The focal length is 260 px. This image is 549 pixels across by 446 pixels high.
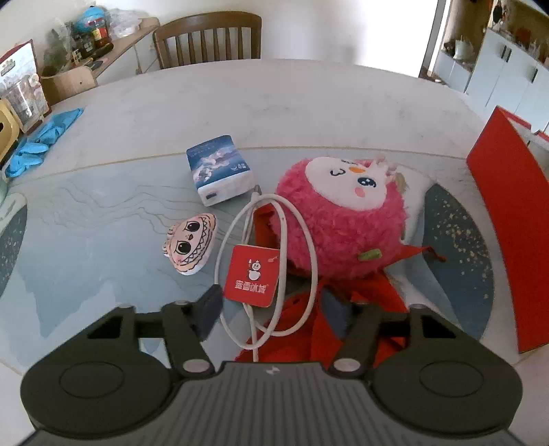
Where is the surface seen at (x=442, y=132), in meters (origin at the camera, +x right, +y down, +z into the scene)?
(0.274, -0.156, 0.330)

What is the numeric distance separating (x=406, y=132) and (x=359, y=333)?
342mm

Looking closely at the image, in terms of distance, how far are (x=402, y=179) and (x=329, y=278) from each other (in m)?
0.179

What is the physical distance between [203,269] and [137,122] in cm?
28.0

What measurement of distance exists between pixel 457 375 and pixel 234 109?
1.227 ft

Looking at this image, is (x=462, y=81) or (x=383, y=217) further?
(x=462, y=81)

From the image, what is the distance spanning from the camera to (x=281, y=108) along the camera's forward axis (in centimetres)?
33.8

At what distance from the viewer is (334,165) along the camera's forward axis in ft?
0.559

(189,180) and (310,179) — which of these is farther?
(189,180)

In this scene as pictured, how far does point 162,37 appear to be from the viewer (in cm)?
76.1

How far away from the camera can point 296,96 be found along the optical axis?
35.9 cm

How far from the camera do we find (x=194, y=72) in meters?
0.419

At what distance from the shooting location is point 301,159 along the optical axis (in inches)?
11.07

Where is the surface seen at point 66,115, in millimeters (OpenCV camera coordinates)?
(-423, -230, 356)

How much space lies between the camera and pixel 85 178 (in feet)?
0.897

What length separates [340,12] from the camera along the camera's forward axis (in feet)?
2.585

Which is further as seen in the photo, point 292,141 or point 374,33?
point 374,33

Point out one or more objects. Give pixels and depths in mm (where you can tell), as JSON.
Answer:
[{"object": "pink plush toy", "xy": [343, 220], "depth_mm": 146}, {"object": "blue-and-white power bank", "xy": [220, 168], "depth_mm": 227}, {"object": "red square tag", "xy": [252, 274], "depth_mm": 193}, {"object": "red garment", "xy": [384, 302]}]
